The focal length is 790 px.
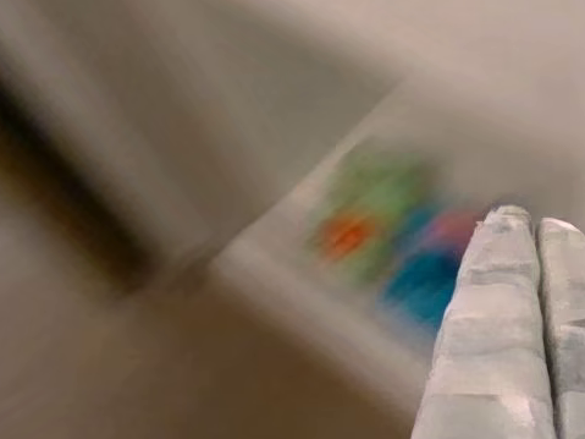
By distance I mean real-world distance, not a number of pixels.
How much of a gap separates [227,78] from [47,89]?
19.2 cm

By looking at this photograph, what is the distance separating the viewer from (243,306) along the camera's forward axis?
3.807 feet

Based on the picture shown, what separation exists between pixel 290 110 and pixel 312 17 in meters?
0.428

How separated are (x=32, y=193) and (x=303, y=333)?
1.242 ft

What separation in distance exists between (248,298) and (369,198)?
26.8 cm

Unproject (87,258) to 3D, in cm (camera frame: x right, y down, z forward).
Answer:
(-26.9, 5.6, 114.1)

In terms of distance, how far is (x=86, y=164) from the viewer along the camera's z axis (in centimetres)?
111.2

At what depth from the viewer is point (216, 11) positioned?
908 mm

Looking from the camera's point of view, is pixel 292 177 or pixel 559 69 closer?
pixel 559 69

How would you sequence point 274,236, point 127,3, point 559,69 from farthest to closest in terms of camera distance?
1. point 274,236
2. point 127,3
3. point 559,69

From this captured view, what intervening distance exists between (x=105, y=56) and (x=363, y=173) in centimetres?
33.2

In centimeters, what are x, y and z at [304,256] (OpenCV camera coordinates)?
(2.0, 5.0, 109.0)

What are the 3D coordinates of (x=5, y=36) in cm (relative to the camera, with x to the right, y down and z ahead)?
(-27.4, -17.8, 86.2)

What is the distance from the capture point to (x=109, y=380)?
3.806ft

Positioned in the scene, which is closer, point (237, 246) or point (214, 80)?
point (214, 80)

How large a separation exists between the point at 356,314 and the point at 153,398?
31.4 centimetres

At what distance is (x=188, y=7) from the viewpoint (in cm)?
88.6

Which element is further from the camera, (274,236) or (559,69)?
(274,236)

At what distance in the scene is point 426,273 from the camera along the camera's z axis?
0.902m

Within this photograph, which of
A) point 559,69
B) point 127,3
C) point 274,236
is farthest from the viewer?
point 274,236

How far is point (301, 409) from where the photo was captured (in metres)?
1.042

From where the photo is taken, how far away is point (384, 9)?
0.622m

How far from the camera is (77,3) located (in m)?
0.831
